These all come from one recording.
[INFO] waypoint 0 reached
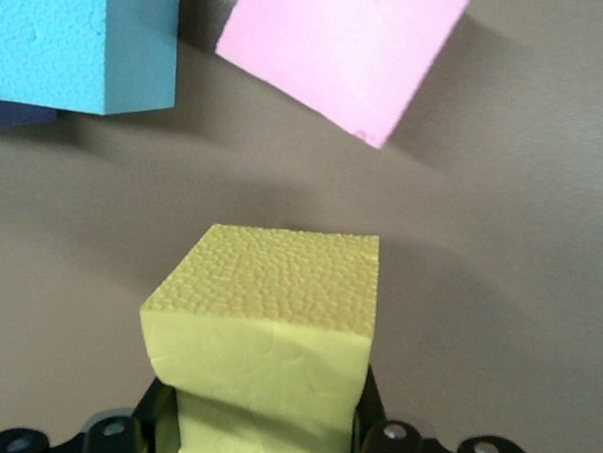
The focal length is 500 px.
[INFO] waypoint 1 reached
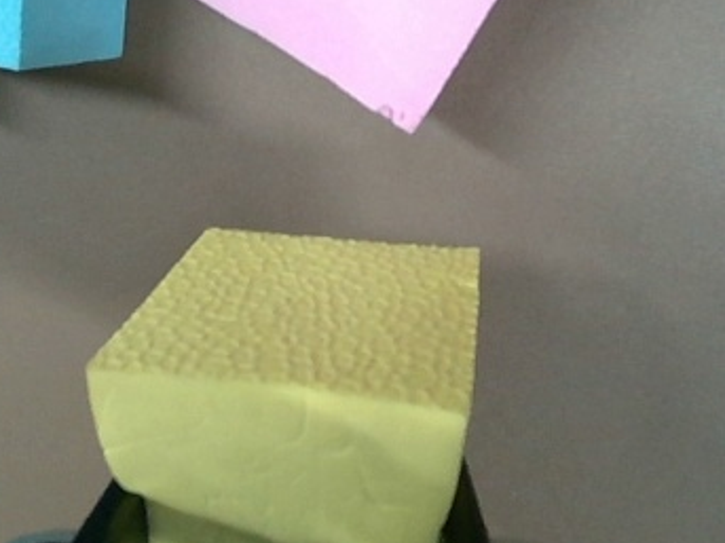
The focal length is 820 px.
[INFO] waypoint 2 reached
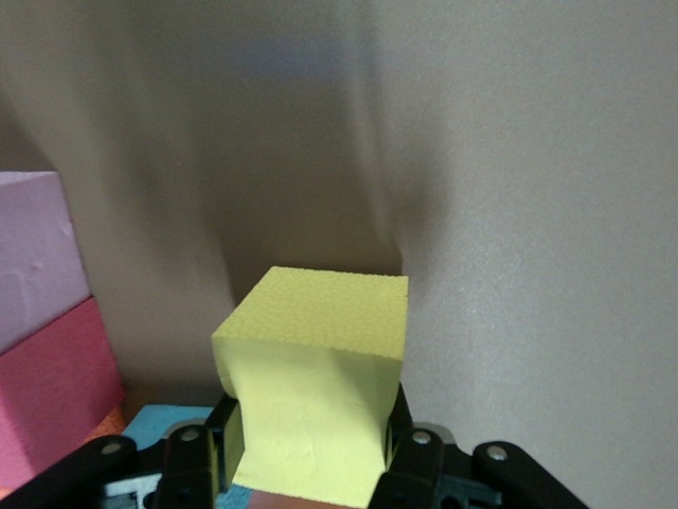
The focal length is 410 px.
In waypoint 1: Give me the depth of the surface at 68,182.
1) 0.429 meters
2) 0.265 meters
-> 2) 0.265 meters
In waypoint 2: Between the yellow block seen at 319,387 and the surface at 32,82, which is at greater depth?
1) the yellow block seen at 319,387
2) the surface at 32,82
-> 2) the surface at 32,82
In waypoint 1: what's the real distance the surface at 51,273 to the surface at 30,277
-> 0.008 meters
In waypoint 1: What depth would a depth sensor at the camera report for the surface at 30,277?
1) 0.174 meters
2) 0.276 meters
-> 2) 0.276 meters
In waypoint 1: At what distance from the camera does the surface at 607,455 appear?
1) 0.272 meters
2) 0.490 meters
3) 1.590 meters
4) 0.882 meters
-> 1) 0.272 meters
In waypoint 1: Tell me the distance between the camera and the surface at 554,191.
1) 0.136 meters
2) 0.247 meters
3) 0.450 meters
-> 2) 0.247 meters
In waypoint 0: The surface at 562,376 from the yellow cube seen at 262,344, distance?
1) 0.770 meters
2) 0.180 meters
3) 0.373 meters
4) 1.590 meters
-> 2) 0.180 meters
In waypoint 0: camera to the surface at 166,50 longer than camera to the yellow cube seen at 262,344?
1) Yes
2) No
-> 1) Yes
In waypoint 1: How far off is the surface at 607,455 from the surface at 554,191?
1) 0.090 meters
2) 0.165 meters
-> 1) 0.090 meters
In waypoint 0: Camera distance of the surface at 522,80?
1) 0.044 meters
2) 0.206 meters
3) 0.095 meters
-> 2) 0.206 meters
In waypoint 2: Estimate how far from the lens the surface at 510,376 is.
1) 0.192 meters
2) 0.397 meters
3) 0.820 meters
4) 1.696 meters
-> 1) 0.192 meters
